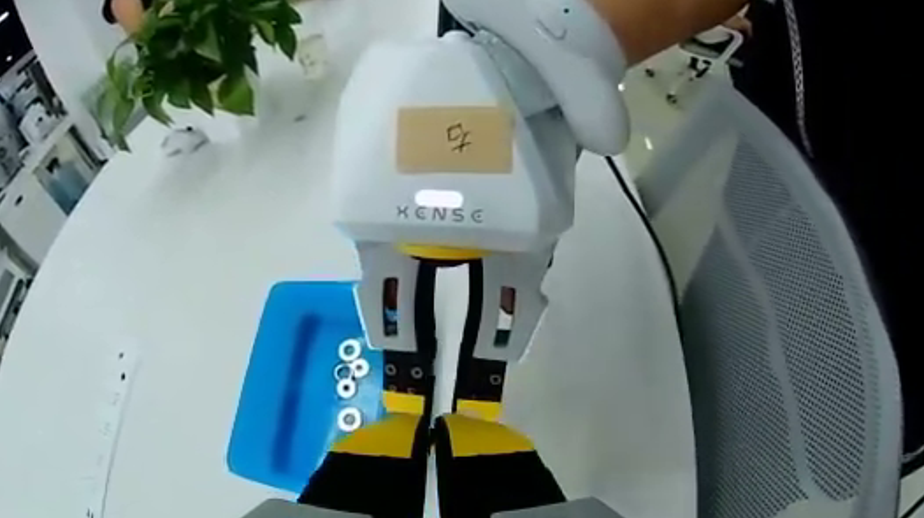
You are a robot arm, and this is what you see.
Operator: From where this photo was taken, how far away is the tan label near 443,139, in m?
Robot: 0.079
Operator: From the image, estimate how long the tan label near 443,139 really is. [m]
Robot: 0.025
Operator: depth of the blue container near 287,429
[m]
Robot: 0.270
